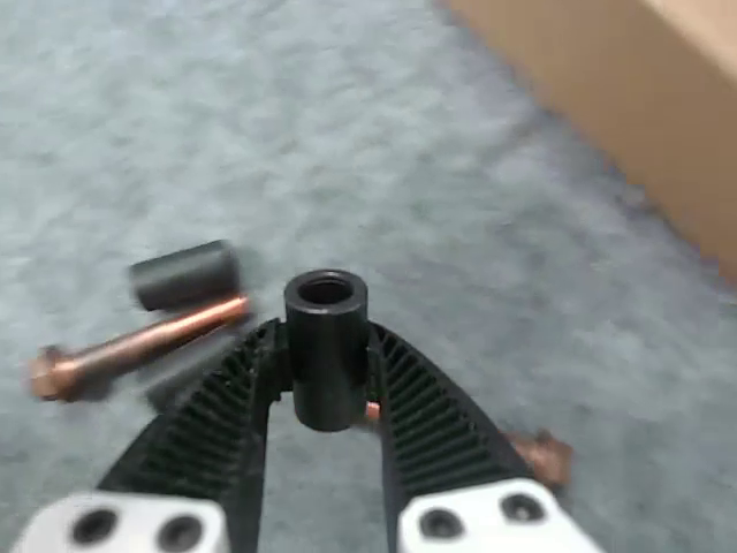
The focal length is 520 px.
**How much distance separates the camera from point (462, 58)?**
21.1 centimeters

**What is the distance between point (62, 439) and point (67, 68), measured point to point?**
15.6 centimeters

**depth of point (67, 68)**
22.9 centimeters

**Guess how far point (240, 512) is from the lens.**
8.3 centimeters

